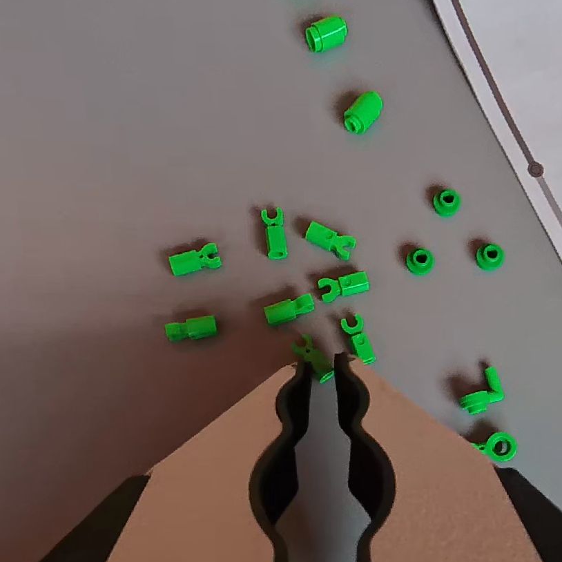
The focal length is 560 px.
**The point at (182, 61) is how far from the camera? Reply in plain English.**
Somewhere near 19.6 centimetres.

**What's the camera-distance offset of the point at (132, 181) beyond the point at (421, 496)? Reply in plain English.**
by 9.8 centimetres

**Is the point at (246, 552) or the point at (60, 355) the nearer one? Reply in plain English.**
Pretty sure it's the point at (246, 552).

